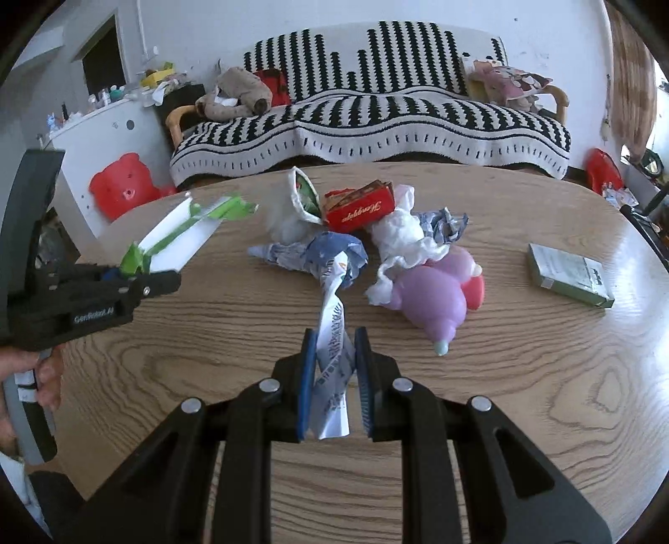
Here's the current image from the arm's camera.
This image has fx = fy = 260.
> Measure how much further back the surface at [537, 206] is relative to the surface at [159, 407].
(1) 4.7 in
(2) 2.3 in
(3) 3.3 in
1
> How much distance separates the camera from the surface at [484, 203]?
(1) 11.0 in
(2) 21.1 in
1
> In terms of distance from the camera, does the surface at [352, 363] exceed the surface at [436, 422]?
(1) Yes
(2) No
1
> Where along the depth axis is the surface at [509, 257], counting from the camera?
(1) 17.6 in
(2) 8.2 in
2
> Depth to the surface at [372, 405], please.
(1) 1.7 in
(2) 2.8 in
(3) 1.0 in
2
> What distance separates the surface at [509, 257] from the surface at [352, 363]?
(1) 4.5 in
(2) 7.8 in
2
